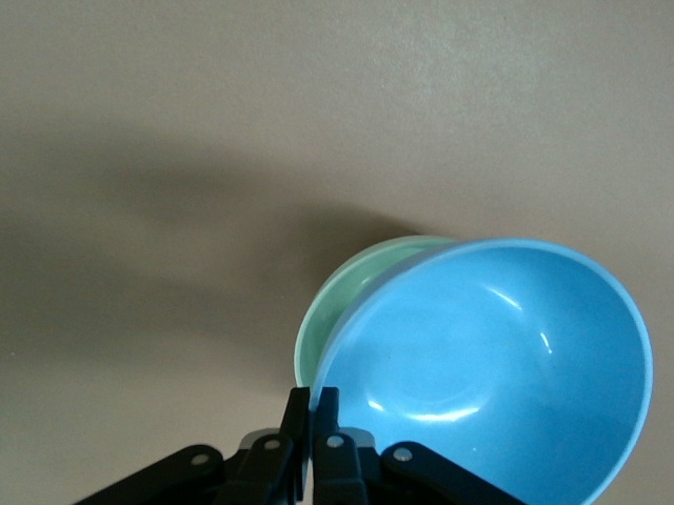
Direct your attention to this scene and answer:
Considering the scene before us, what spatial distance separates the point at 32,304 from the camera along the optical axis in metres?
0.25

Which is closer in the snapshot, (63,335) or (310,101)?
(310,101)

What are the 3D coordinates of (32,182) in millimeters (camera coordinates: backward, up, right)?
(-223, 41, -170)

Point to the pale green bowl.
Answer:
(343,301)

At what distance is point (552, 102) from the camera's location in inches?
8.93

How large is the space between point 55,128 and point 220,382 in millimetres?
179

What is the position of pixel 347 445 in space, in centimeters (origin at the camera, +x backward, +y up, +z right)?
(-11.6, -5.4, 0.2)

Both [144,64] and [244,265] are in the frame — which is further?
[244,265]

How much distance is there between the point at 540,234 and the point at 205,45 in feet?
0.72

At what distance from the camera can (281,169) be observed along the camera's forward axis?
0.23m

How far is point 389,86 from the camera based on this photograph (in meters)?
0.22

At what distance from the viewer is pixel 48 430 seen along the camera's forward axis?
27.8cm

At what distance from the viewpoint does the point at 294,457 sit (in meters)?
0.12

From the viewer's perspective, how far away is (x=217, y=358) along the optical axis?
26.8 centimetres

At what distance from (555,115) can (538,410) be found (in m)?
0.16

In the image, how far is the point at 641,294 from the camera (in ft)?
0.89

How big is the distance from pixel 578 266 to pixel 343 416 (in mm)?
113

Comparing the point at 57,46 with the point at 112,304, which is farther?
the point at 112,304
